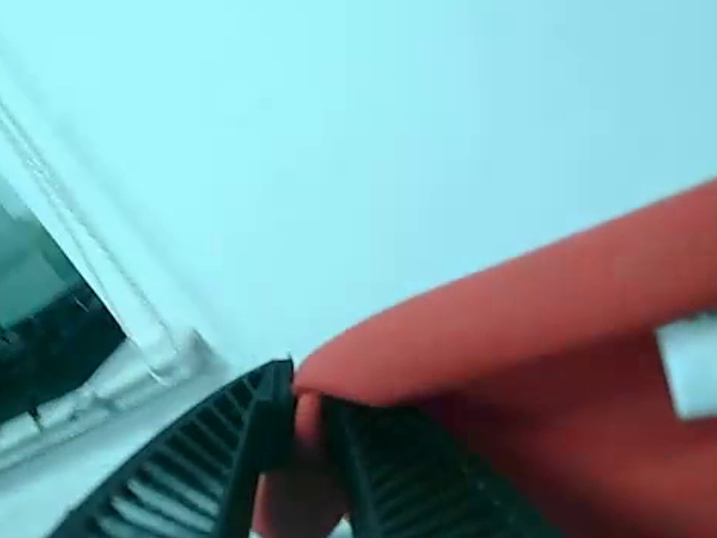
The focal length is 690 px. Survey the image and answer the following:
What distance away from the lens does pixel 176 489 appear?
0.09 meters

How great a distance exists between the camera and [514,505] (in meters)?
0.09

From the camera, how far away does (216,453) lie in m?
0.10

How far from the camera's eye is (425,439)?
10.8cm

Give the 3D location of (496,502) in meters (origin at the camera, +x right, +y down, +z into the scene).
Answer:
(0.018, 0.030, 0.092)

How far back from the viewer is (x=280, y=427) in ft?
0.39

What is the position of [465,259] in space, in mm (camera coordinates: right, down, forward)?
(68, -6, 448)

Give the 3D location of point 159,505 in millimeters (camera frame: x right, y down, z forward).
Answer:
(-26, 31, 91)

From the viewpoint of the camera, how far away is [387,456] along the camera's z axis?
0.342ft

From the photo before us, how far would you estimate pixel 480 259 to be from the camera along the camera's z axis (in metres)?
0.45

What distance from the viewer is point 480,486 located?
96 mm

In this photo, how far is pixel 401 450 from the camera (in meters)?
0.11
